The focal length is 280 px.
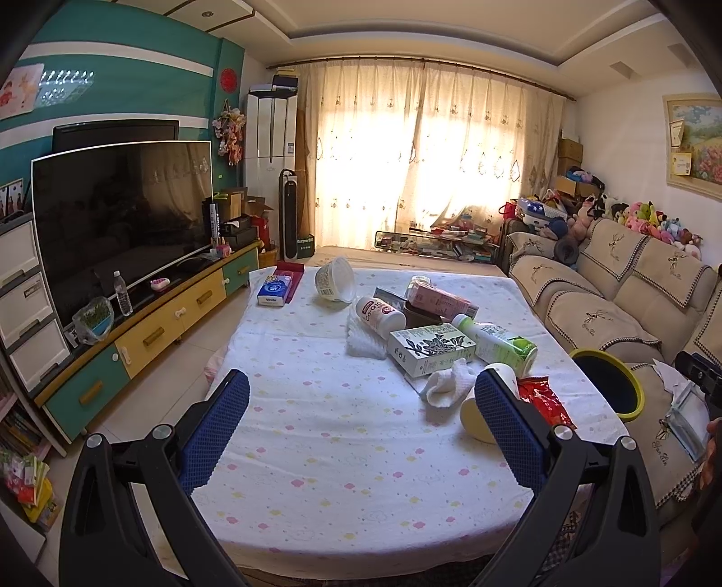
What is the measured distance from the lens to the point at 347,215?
300.9cm

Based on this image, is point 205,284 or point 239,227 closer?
point 205,284

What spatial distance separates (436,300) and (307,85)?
3.127 m

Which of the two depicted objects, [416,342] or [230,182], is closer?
[416,342]

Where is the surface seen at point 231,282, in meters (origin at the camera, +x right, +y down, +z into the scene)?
(-0.948, -0.115, 1.918)

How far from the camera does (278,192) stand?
8.077ft

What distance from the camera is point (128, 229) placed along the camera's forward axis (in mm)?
1172

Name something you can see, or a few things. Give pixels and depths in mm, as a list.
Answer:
- table (342, 456): 258 mm

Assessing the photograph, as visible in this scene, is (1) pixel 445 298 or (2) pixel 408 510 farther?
(1) pixel 445 298

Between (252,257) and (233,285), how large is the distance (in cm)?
32.4

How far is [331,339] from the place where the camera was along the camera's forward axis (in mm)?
444

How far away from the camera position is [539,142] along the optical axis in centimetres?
221.8

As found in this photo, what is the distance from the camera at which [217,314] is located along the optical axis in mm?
1824

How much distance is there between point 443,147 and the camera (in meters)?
2.531

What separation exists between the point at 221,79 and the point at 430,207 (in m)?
2.547

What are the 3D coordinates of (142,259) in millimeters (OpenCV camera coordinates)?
(-1332, -237, 1319)

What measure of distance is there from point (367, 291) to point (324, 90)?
9.579 feet

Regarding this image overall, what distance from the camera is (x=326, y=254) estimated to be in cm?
266.5
